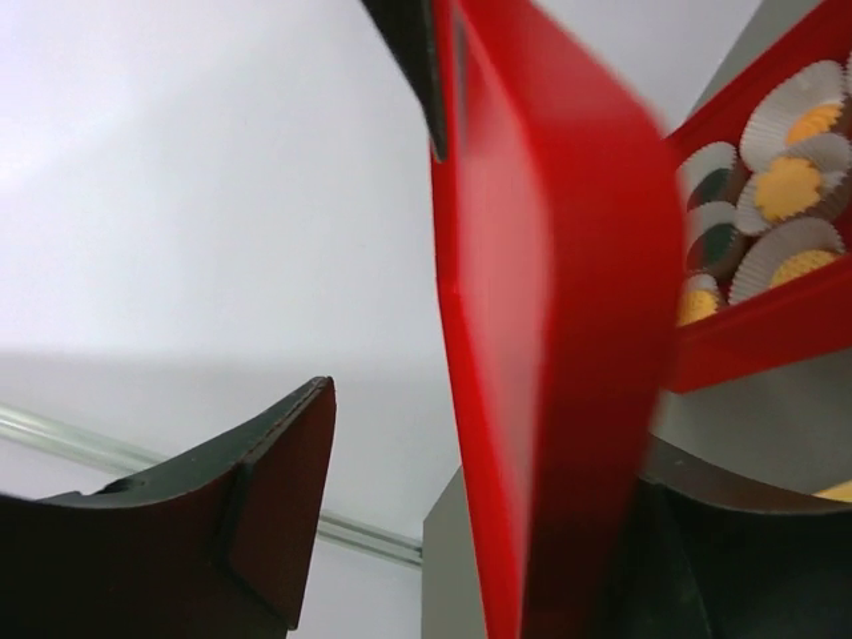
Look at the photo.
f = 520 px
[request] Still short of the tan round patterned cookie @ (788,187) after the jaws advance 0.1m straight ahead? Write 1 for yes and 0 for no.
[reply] 1
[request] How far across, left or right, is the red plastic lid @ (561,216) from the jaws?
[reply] Right by 0.012m.
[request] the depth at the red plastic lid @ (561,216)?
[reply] Roughly 0.051m.
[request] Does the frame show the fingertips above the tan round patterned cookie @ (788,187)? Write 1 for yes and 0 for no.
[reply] 0.
